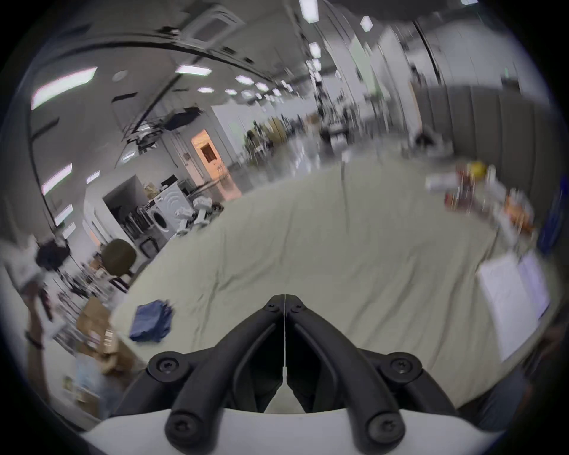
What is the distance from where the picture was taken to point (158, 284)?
0.662 meters

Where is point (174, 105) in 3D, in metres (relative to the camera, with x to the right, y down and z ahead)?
(-4.500, -5.048, 4.721)

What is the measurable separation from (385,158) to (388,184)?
30.3 centimetres

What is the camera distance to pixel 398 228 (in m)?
0.386

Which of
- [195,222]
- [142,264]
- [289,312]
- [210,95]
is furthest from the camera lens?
[210,95]

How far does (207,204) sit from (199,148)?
7.239m

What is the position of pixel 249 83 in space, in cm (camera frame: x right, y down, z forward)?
(-145.6, -606.0, 530.7)

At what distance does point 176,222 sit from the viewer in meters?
2.427

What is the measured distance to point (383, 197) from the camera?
0.511m

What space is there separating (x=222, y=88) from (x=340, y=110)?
5507 millimetres

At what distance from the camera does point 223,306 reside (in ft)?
1.364

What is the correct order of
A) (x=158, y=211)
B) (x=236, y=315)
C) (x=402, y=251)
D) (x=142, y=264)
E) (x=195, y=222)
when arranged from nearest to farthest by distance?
(x=402, y=251), (x=236, y=315), (x=195, y=222), (x=142, y=264), (x=158, y=211)

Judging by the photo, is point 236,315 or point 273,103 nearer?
point 236,315

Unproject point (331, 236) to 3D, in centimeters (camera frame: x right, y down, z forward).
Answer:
(13.5, 2.4, 47.7)

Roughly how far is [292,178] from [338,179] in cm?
34.9

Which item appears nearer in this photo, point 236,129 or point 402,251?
point 402,251

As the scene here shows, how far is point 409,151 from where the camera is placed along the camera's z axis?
2.223 ft

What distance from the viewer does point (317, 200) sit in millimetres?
674

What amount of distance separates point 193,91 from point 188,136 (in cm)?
214.5

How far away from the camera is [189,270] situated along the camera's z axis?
64.2 cm

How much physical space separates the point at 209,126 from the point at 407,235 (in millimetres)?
7953

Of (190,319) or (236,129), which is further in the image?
(236,129)

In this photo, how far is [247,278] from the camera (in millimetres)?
475
